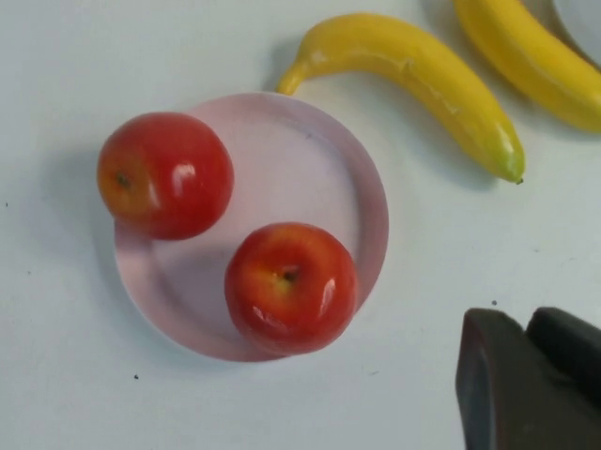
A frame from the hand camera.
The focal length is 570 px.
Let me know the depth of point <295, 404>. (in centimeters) approx. 37.5cm
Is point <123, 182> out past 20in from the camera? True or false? false
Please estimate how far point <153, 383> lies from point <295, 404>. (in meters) approx. 0.095m
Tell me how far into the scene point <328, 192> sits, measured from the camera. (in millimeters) approx. 400mm
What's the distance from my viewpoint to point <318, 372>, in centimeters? approx. 38.0cm
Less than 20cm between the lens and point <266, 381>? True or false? false
